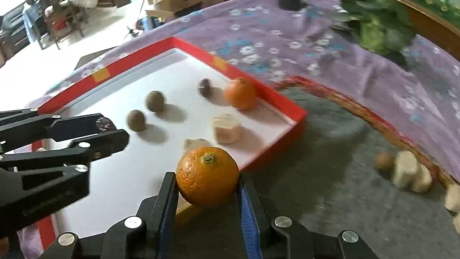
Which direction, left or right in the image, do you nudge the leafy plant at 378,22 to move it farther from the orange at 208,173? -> Right
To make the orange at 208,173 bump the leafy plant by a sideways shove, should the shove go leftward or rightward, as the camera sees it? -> Rightward
